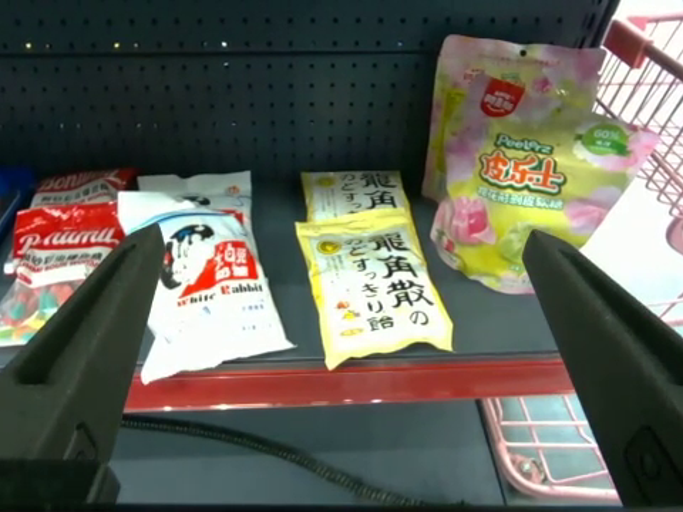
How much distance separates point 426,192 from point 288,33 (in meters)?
0.240

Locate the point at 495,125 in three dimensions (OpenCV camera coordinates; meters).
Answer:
(0.138, -0.117, 0.434)

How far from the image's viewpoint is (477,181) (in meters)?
0.452

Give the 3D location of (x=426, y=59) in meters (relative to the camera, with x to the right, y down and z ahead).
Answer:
(0.088, -0.208, 0.503)

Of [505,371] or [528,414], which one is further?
[528,414]

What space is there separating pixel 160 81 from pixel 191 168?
4.37 inches

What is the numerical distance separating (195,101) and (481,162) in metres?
0.312

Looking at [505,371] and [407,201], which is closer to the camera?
[505,371]

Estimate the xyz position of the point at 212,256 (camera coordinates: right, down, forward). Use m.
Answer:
(-0.119, 0.001, 0.423)

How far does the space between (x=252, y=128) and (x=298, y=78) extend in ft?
0.261

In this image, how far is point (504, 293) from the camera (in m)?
0.489

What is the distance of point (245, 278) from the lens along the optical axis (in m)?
0.421

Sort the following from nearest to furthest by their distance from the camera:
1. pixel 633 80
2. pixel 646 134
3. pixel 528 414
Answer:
1. pixel 646 134
2. pixel 633 80
3. pixel 528 414

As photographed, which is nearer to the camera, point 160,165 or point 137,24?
point 137,24

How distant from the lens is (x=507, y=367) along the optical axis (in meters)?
0.433

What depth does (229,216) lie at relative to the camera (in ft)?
1.479

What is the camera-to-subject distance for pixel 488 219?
0.455 m

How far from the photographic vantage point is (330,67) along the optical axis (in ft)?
1.646

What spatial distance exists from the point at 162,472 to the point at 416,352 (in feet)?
1.513

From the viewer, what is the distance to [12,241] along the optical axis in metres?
0.490

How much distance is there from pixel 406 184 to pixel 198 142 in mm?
259

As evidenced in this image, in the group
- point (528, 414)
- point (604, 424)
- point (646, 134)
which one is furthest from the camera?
point (528, 414)

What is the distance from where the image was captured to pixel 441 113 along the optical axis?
50.4cm
